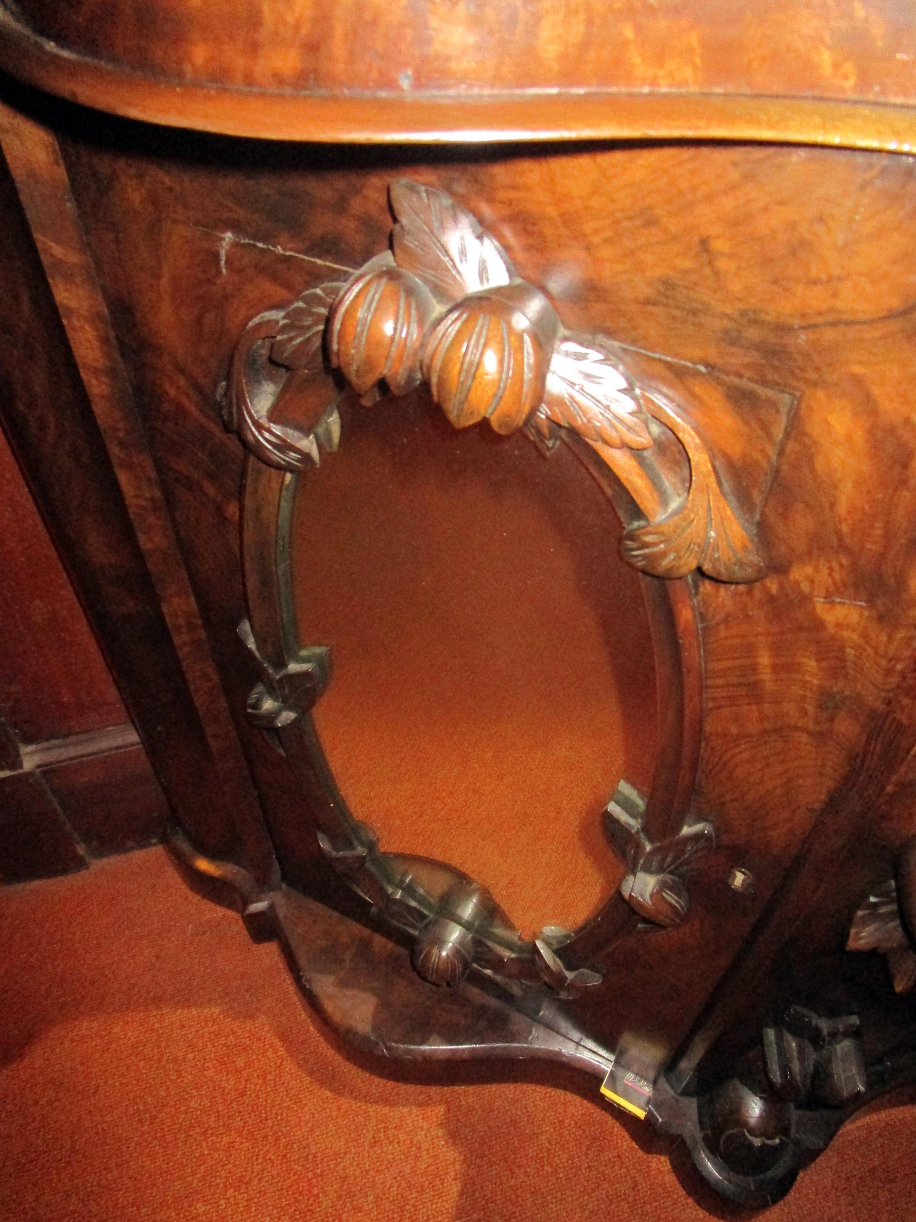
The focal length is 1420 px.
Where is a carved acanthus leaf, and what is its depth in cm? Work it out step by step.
Location: (693, 522)
Edges: (658, 397), (710, 576)
Span in pixels = √((710 - 658)² + (576 - 397)²) = 186 px
Physical span ≈ 10.1 cm
Distance from the camera = focal length · physical span / span in pixels = 1420 · 10.1 / 186 = 77.1 cm
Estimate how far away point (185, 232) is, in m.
0.839
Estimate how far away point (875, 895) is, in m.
0.928
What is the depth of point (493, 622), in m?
0.950
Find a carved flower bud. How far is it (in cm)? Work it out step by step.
Location: (493, 356)
Edges: (456, 427), (530, 285)
Span in pixels = √((530 - 456)² + (427 - 285)²) = 160 px
Physical span ≈ 8.1 cm
Distance from the camera = focal length · physical span / span in pixels = 1420 · 8.1 / 160 = 71.9 cm
